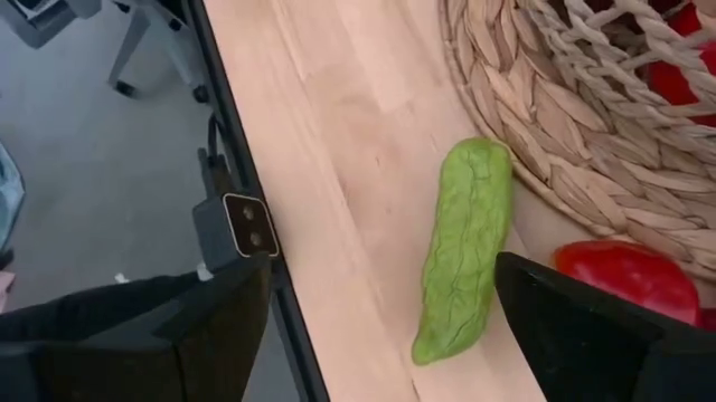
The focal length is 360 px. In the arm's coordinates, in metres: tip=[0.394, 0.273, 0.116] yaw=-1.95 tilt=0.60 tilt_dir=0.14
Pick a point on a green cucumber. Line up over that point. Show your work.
Green cucumber: at (471, 229)
Spot straight below the gripper: (430, 262)
Error right in the image: about 0.022 m
Error up in the image: about 0.016 m
Image right, in the arm's axes = (cos(yaw), sin(yaw)) = (cos(-1.95), sin(-1.95)) = (-0.370, -0.929)
Image up, in the arm's axes = (-sin(yaw), cos(yaw)) = (0.929, -0.370)
Move = error right * image right + error up * image up = 0.022 * (-0.370, -0.929) + 0.016 * (0.929, -0.370) = (0.007, -0.026) m
Target = tip + move = (0.394, 0.273) + (0.007, -0.026) = (0.401, 0.247) m
Distance to move = sqrt(0.007^2 + (-0.026)^2) = 0.027 m
Lined up before the move (within 0.02 m)? 0.027 >= 0.02, so no
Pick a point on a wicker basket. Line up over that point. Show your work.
Wicker basket: at (615, 154)
Spot straight below the gripper: (430, 262)
Error right in the image: about 0.099 m
Error up in the image: about 0.058 m
Image right, in the arm's axes = (cos(yaw), sin(yaw)) = (cos(-1.95), sin(-1.95)) = (-0.370, -0.929)
Image up, in the arm's axes = (-sin(yaw), cos(yaw)) = (0.929, -0.370)
Move = error right * image right + error up * image up = 0.099 * (-0.370, -0.929) + 0.058 * (0.929, -0.370) = (0.017, -0.113) m
Target = tip + move = (0.394, 0.273) + (0.017, -0.113) = (0.411, 0.160) m
Distance to move = sqrt(0.017^2 + (-0.113)^2) = 0.114 m
Lined up before the move (within 0.02 m)? 0.114 >= 0.02, so no
